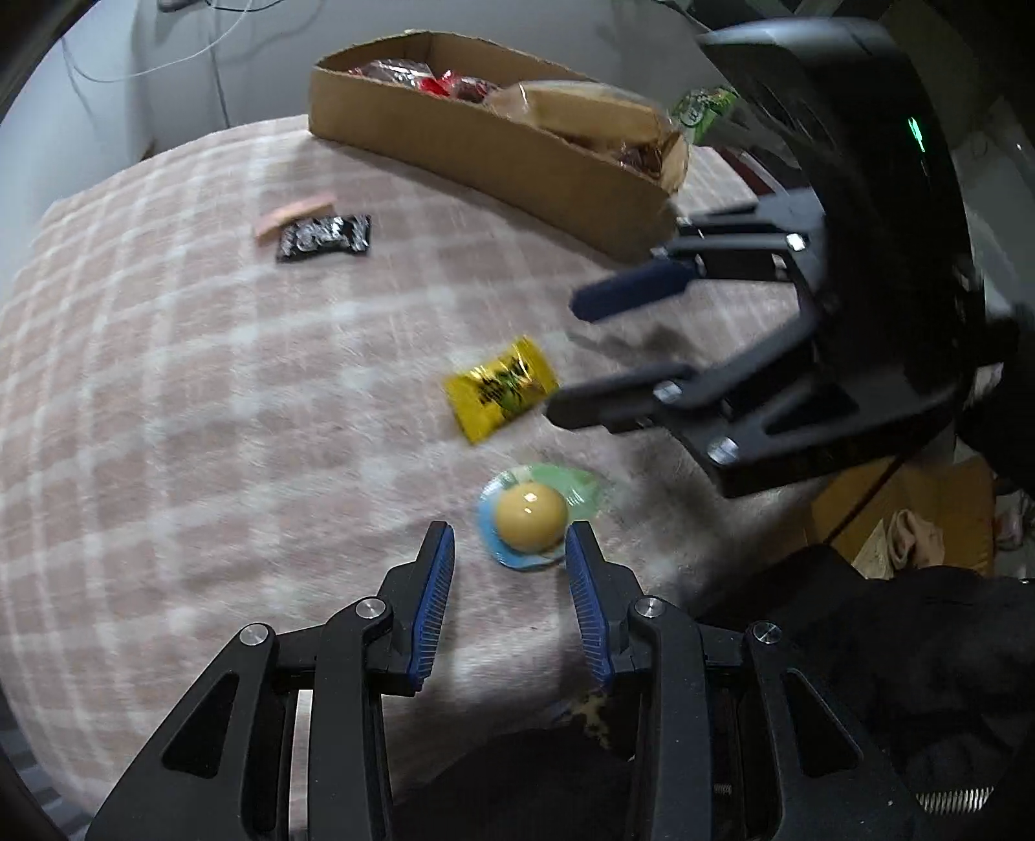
[request] After rotating the frame by 180°, which direction from the yellow packet at (502,389), left or right, would you look to find the black packet at (324,237)? Format: JSON
[reply] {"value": "right"}
[request] If you scanned the image starting at its left edge, which would you reach last, the black packet at (324,237) or the yellow packet at (502,389)? Format: JSON
[reply] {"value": "the yellow packet"}
